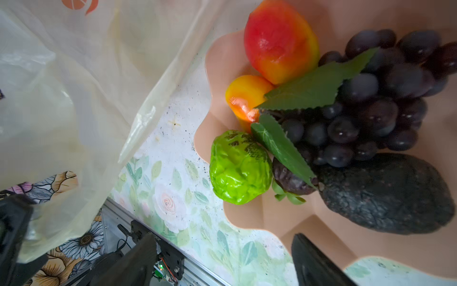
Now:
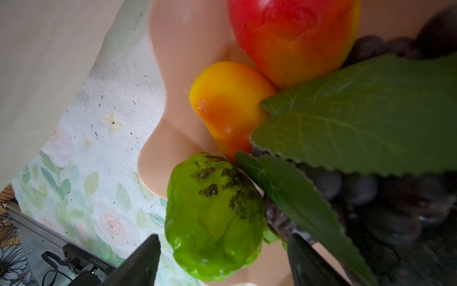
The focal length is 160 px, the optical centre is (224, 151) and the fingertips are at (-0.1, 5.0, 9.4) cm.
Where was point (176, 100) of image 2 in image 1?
[217, 100]
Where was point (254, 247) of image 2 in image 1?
[259, 176]
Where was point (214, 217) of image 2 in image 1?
[236, 155]
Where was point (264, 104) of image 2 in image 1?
[265, 95]
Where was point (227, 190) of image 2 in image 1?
[244, 143]
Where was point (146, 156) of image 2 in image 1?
[198, 134]
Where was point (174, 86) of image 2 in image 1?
[216, 92]
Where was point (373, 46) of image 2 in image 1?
[333, 56]
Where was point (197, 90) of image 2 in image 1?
[229, 91]
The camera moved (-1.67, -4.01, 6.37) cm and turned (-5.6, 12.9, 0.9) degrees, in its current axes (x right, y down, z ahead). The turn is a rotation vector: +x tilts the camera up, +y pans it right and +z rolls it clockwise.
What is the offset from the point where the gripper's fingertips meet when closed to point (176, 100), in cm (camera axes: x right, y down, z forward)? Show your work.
Same point in image 1: (217, 100)
Lens distortion: small, but non-square pixels can throw off triangulation
Depth by eye: about 11.2 cm
Right of the camera: about -3.4 cm
Down from the camera: about -3.3 cm
From the fingertips = (right, down, depth) - fingertips = (-3.4, -3.3, 11.2) - (-0.1, 5.0, 9.4) = (-3.3, -8.3, 1.8) cm
Between the fingers? no
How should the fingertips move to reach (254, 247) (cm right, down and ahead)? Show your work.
Same point in image 1: (259, 176)
Lens distortion: small
With the camera's turn undone = (259, 176) rotated by (5.6, -12.9, -0.9) degrees = (222, 159)
Shift in y = 159 - 247 = -88 px
Pixels from centre = 159 - 151 = 8 px
Depth = (focal length * move down - pixels from centre * move ahead) / shift = (160 * (-4.01) - 8 * 6.37) / (-88) = (-641.6 - 50.96) / (-88) = -692.56 / (-88) = 7.9 cm
Right of the camera: about 1.5 cm
Down from the camera: about 4.4 cm
From the fingertips = (right, down, depth) - fingertips = (1.5, 4.4, 7.9) - (-0.1, 5.0, 9.4) = (1.6, -0.6, -1.5) cm
Between the fingers? maybe
